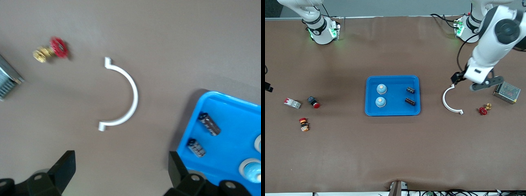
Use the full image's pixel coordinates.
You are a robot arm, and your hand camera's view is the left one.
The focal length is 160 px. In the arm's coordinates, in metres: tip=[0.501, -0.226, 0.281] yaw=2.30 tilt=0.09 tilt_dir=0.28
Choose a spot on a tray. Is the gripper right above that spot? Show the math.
Tray: pixel (228, 106)
Where the gripper would land: (131, 106)
Offset right in the image ≈ 0.264 m
Offset up in the image ≈ -0.006 m
Image right, in the arm's axes = (cos(yaw), sin(yaw)) = (cos(2.30), sin(2.30)) = (-0.666, 0.746)
Image up, in the arm's axes = (-sin(yaw), cos(yaw)) = (-0.746, -0.666)
Move = offset right × image right + offset up × image up = 0.264 × (-0.666, 0.746) + (-0.006) × (-0.746, -0.666) = (-0.171, 0.201) m
Goal = tip + move = (0.501, -0.226) + (-0.171, 0.201) = (0.330, -0.025) m
Distance to move = √((-0.171)² + 0.201²) = 0.264 m
Lined up (within 0.02 m)? 0.264 ≥ 0.02, so no
